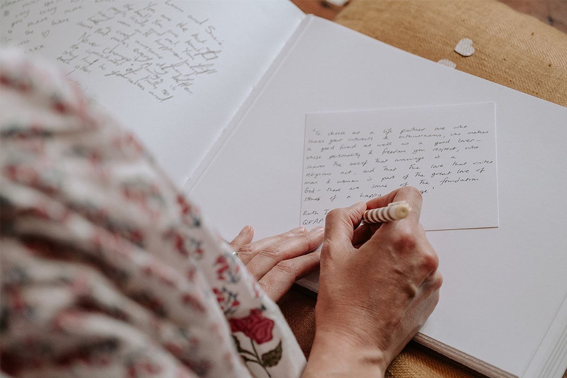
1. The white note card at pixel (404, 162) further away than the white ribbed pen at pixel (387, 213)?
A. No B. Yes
B
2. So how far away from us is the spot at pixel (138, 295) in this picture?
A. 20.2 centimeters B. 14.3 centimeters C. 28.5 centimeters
C
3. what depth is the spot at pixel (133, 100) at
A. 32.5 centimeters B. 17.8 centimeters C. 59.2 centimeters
C
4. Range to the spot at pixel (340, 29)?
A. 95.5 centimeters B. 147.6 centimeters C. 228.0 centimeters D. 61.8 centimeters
D
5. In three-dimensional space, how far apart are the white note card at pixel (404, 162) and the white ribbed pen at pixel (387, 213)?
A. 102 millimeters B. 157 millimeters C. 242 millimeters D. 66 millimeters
A
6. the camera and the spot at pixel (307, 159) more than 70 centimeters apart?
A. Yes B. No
B
